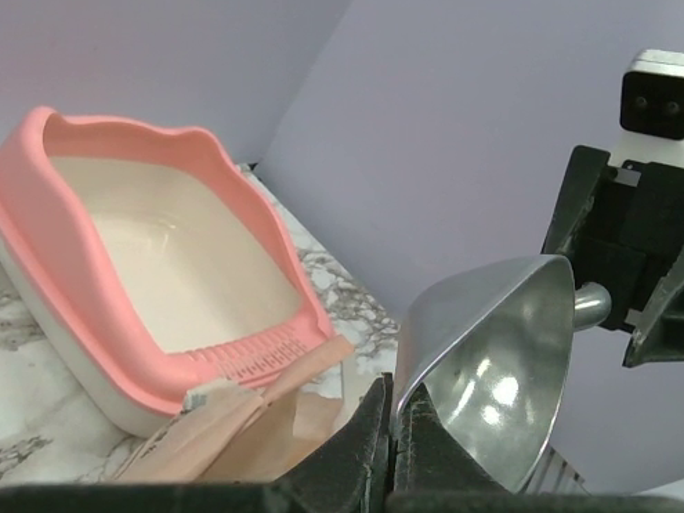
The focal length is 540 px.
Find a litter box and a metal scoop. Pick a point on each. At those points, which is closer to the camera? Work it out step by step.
Litter box: pixel (154, 267), depth ≈ 66.6 cm
Metal scoop: pixel (505, 378), depth ≈ 20.2 cm
Comparison: 20.2 < 66.6
Closer to the camera: metal scoop
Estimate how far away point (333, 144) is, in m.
0.947
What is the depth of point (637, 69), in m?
0.296
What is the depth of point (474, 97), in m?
0.824
